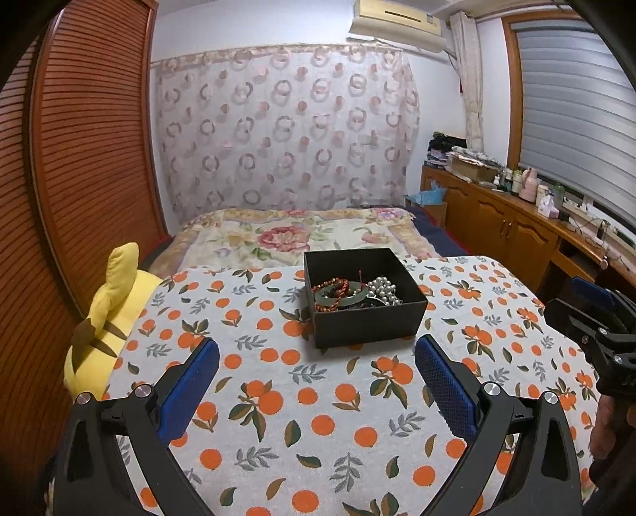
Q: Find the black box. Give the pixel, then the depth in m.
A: (370, 320), 0.25 metres
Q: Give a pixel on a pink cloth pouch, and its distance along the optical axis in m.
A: There isn't a pink cloth pouch in this view.
